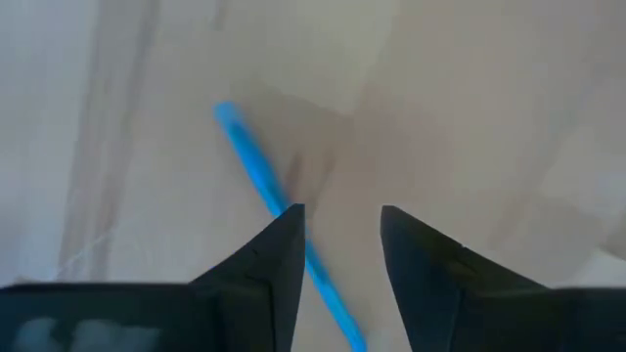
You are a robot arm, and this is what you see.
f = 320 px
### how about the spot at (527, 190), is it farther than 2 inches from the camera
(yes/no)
Yes.

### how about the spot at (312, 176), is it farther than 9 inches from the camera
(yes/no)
No.

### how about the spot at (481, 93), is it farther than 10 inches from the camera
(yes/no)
No.

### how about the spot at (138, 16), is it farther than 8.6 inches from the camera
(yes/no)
No.

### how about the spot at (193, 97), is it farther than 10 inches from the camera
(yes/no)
No.

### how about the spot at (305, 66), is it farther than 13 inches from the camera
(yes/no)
No.

